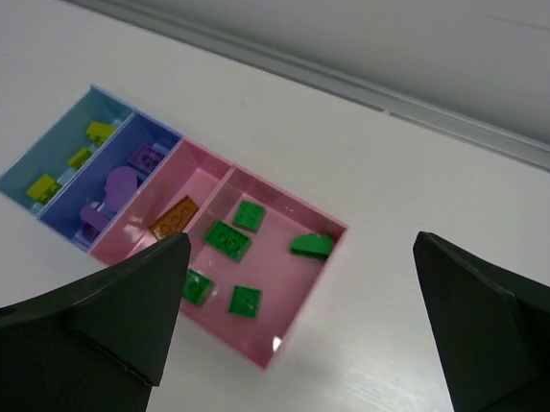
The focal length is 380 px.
**Question:** Would you mind estimating how wide the green brick seen at (x=249, y=217) is?
**Answer:** Around 1.3 inches across.

**Question:** Compute the depth of the green brick seen at (x=249, y=217) in camera coordinates.
**Answer:** Close to 18.2 inches.

**Question:** Where along the depth axis is the green-yellow lego seen at (x=46, y=186), counting from the camera?
**Answer:** The depth is 18.1 inches.

